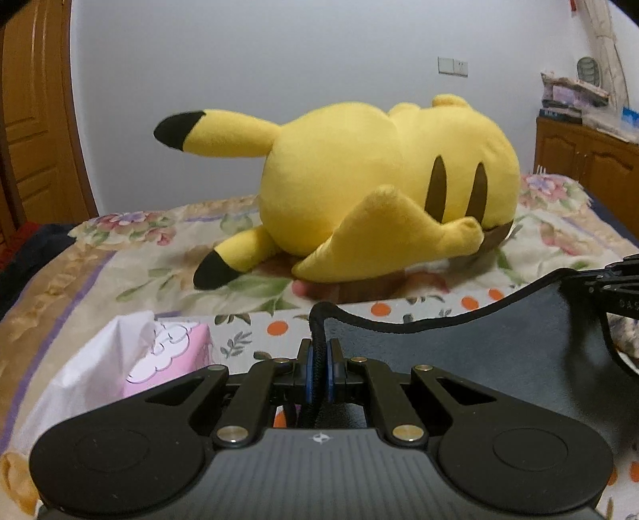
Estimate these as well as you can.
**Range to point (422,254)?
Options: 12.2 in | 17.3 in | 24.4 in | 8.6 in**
12.2 in

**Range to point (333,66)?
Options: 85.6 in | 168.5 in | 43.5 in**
43.5 in

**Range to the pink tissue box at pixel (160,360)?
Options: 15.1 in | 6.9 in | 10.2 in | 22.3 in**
6.9 in

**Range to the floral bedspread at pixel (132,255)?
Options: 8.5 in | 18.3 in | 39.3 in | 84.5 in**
18.3 in

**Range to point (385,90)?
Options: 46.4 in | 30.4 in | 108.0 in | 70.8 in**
46.4 in

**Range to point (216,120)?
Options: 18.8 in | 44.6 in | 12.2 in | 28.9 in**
12.2 in

